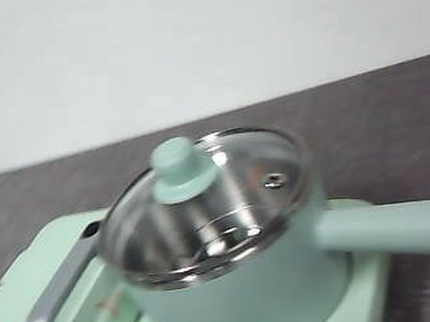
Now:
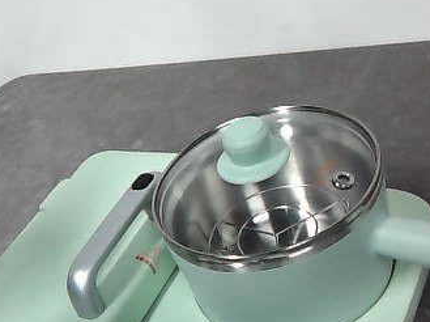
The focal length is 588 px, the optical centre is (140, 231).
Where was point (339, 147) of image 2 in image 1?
[267, 160]
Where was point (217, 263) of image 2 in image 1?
[169, 281]
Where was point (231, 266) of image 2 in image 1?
[183, 281]
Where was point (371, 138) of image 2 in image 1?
[293, 139]
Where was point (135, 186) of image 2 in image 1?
[85, 234]
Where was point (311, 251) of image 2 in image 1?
[255, 252]
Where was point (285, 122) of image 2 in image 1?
[217, 149]
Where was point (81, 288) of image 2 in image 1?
out of view
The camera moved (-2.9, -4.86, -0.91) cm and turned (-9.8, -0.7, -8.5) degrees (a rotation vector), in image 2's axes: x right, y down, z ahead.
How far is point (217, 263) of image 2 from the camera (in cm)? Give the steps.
In image 1: (169, 281)
Lens distortion: small
Without the rotation = (169, 281) rotated by (9.8, 0.7, 8.5) degrees = (176, 185)
Disparity in y = 185 - 263 = -78 px
Pixels from centre = 185 - 231 = -46 px
Depth = (focal length * move down - pixels from centre * move ahead) / disparity = (588 * (-4.86) - (-46) * (-0.91)) / (-78) = (-2857.68 - 41.86) / (-78) = -2899.54 / (-78) = 37.2 cm
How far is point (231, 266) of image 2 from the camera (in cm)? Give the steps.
In image 1: (183, 281)
Lens distortion: small
Without the rotation = (183, 281) rotated by (9.8, 0.7, 8.5) degrees = (190, 187)
Disparity in y = 187 - 266 = -79 px
Pixels from centre = 187 - 231 = -44 px
Depth = (focal length * move down - pixels from centre * move ahead) / disparity = (588 * (-4.86) - (-44) * (-0.91)) / (-79) = (-2857.68 - 40.04) / (-79) = -2897.72 / (-79) = 36.7 cm
